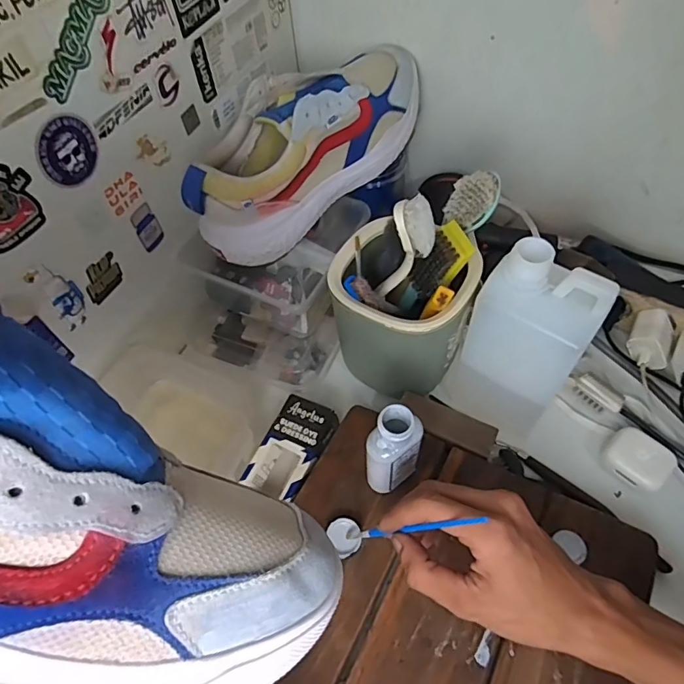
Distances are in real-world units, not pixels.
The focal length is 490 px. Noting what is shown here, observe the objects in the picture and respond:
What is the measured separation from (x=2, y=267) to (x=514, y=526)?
392 mm

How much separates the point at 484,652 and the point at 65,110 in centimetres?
50.2

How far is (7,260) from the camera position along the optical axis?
35.8cm

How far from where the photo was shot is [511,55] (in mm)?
511

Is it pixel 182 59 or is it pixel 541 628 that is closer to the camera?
pixel 541 628

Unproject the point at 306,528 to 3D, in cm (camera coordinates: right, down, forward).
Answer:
(-1.6, 8.3, 21.8)

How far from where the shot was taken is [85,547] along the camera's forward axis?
0.156 metres

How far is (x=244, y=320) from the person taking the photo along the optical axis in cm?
57.9

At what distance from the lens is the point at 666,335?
1.625ft

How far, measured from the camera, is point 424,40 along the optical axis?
1.795 ft

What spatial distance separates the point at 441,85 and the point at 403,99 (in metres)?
0.087

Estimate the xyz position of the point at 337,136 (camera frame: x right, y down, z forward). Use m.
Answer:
(-0.005, -0.198, 0.474)

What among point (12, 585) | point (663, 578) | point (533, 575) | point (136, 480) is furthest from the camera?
point (663, 578)

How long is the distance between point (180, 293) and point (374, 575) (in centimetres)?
34.2

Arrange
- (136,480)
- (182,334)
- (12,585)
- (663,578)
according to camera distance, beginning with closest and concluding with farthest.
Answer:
(12,585), (136,480), (663,578), (182,334)

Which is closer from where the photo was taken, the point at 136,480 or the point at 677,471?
the point at 136,480

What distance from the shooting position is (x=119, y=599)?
16.1cm

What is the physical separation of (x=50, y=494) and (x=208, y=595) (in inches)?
2.55

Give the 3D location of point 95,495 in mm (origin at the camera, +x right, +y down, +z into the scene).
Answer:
(-80, 50, 159)

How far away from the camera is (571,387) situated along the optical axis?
1.688 ft

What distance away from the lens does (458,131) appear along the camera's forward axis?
0.599 meters

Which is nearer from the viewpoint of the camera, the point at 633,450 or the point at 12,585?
the point at 12,585

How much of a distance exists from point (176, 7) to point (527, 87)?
0.355m
